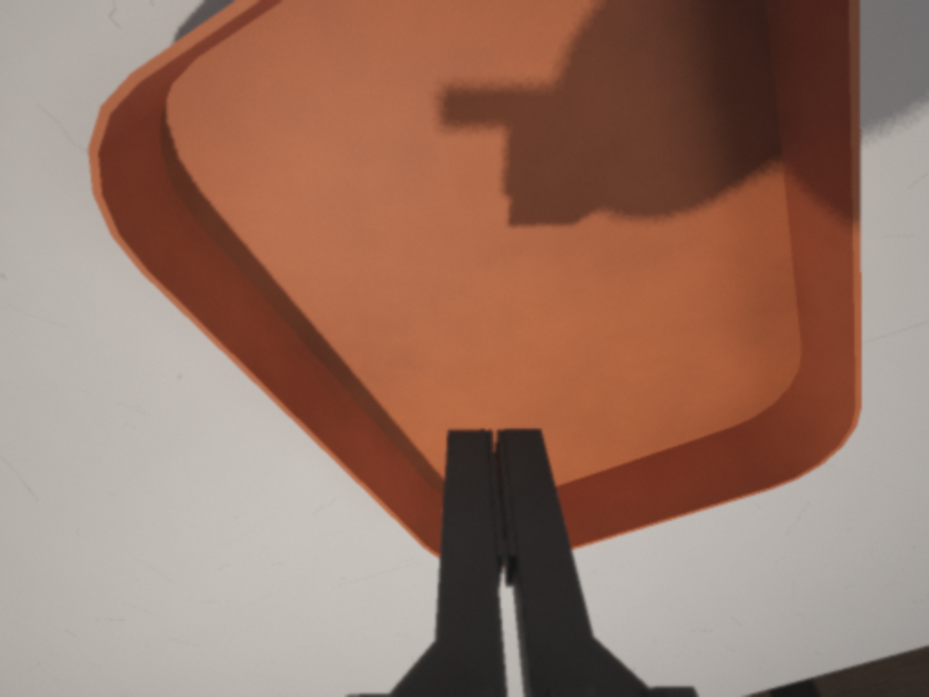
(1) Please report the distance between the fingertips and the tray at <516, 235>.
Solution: Roughly 9.3 cm.
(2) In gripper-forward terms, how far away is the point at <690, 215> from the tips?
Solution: Looks like 9.3 cm.
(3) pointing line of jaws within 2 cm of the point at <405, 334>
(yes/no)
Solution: No
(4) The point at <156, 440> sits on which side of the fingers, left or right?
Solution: Left, judging by the image.
